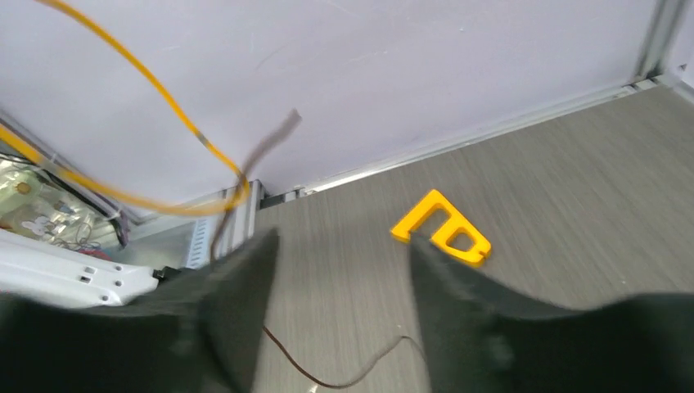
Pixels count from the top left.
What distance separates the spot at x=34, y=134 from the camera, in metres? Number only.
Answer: 0.583
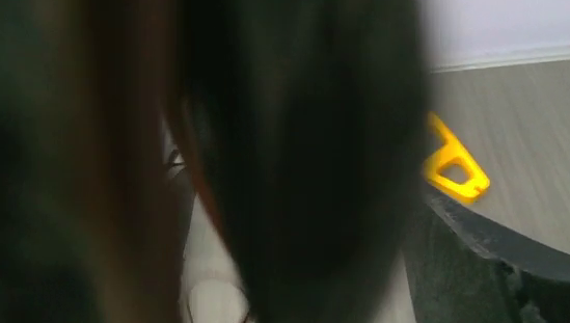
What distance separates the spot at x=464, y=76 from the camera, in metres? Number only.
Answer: 0.624
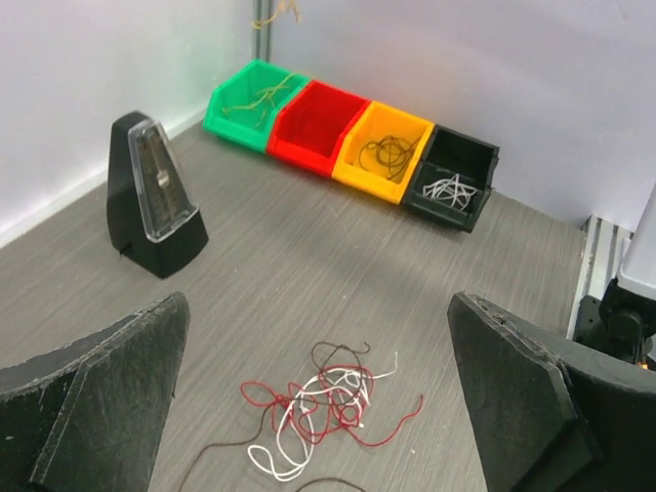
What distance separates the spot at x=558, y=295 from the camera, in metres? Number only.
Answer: 0.664
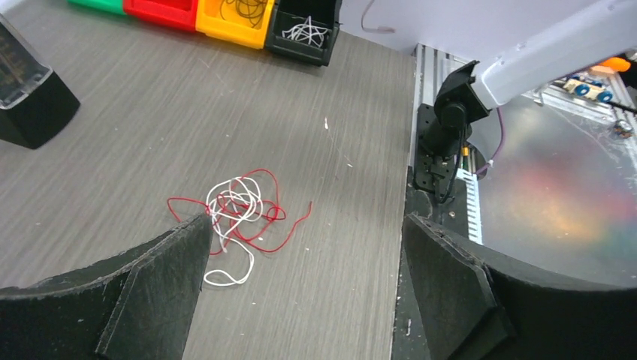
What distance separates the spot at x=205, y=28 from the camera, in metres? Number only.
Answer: 0.561
